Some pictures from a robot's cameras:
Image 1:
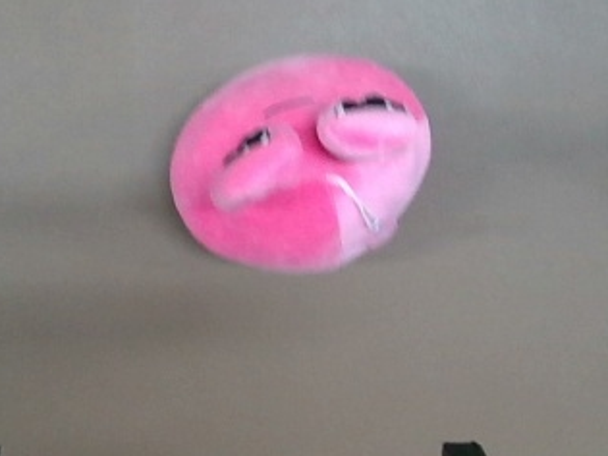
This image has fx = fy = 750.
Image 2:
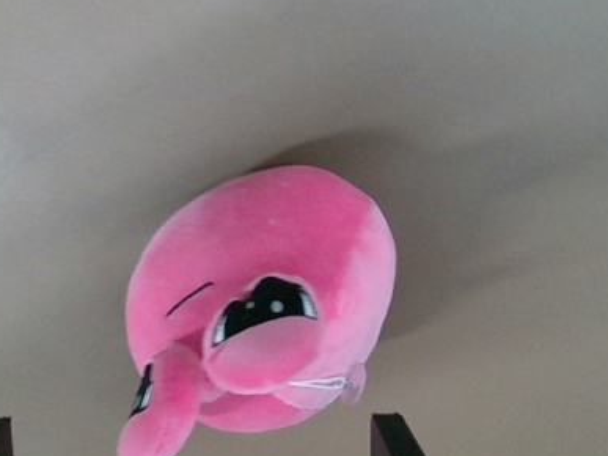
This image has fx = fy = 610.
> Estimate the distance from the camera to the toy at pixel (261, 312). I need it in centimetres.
29.5 cm
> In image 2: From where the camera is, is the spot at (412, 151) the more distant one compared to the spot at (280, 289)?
Yep
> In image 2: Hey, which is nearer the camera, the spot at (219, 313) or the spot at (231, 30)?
The spot at (219, 313)
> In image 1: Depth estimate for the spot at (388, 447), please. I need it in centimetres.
66.4 cm
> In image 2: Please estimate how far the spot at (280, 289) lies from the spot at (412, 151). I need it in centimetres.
16.2 cm
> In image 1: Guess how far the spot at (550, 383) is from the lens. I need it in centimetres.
65.6 cm
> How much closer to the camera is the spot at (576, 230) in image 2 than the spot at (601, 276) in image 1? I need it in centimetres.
21.3 cm
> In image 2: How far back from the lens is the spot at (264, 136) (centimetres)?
41.9 cm
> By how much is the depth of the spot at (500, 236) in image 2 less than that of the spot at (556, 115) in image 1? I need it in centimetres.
17.9 cm
